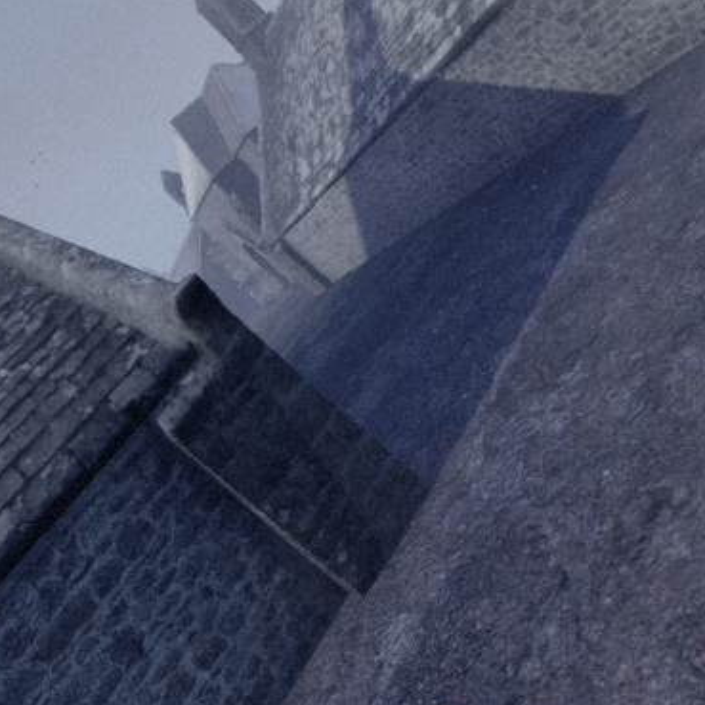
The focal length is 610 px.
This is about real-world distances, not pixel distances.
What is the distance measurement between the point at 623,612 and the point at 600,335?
9.38ft

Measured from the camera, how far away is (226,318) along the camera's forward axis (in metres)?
6.04

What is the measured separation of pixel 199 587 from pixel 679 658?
411 centimetres

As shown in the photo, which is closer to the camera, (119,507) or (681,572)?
(681,572)

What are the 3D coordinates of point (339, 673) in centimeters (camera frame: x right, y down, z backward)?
(-12, 273, -579)

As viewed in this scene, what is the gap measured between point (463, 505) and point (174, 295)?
11.0 feet

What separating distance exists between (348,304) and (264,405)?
12.3m

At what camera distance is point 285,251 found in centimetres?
2427

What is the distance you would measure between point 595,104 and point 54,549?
37.3ft

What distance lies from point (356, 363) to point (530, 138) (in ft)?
20.4

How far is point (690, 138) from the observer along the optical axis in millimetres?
7325

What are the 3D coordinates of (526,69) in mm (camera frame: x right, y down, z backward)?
(3477, -5681, -11579)

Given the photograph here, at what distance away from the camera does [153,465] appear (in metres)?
5.99

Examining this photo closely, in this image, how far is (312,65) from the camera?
19.5m

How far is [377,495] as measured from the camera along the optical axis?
21.3 feet

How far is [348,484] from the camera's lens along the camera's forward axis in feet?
20.8

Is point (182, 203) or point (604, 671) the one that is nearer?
point (604, 671)

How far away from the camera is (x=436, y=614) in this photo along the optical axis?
523 centimetres

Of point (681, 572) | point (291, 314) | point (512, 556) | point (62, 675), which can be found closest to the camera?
point (681, 572)

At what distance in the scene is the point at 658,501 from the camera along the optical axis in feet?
13.6

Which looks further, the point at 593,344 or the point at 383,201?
the point at 383,201

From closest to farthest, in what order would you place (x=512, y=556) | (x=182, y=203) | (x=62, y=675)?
(x=512, y=556)
(x=62, y=675)
(x=182, y=203)

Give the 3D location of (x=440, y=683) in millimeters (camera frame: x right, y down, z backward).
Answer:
(615, 2273, -4691)
